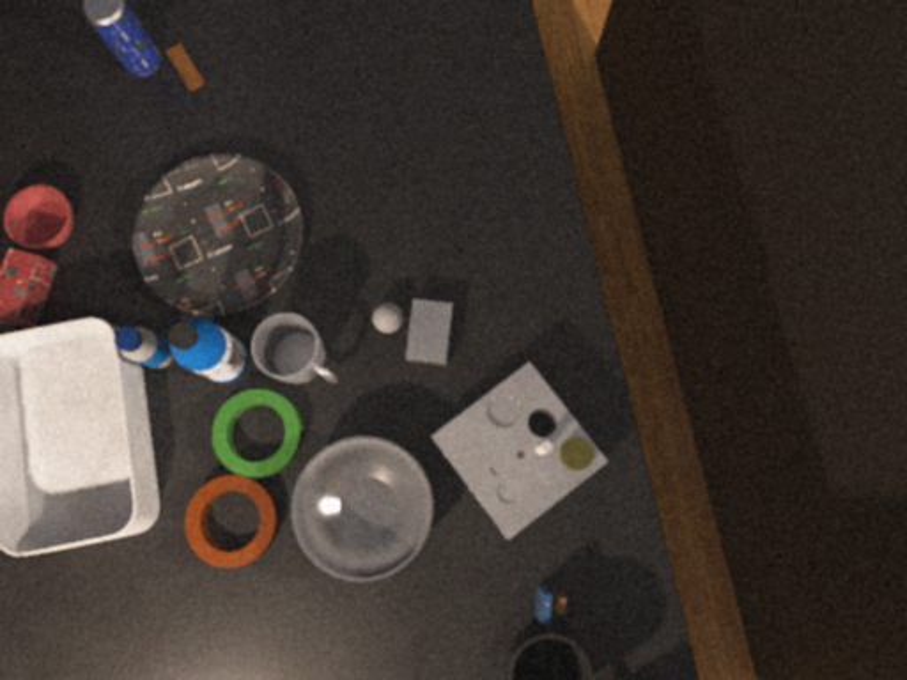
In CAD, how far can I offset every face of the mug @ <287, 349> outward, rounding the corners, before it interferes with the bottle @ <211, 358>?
About 26 mm.
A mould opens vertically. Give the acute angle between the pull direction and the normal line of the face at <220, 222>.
About 0 deg.
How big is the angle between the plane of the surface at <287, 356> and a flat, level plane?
About 0 deg.
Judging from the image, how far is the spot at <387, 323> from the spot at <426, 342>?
About 57 mm.
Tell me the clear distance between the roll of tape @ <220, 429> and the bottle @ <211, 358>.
About 24 mm.
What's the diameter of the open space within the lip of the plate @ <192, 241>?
About 221 mm.
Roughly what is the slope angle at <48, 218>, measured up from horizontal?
About 0 deg.
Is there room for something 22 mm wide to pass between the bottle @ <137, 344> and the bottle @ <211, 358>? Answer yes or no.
Yes.
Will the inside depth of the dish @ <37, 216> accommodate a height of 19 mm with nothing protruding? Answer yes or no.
Yes.
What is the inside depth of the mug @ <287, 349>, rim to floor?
About 85 mm.
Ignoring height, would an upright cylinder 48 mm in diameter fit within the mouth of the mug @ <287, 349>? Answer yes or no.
Yes.
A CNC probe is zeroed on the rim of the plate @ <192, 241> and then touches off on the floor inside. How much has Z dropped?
About 17 mm.
